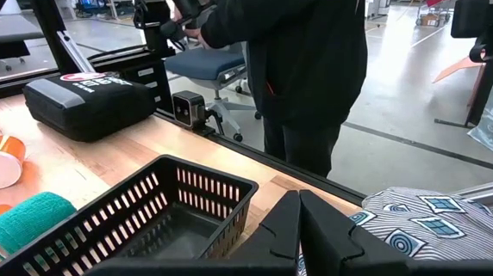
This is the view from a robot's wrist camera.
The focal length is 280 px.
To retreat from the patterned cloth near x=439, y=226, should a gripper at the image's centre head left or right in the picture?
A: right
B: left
B

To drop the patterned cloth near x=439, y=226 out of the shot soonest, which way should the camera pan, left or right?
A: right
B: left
B

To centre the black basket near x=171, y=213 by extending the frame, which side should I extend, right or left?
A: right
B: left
B

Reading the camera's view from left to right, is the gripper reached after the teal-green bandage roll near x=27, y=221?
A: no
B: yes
B

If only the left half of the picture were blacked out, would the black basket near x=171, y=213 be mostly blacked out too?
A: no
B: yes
B

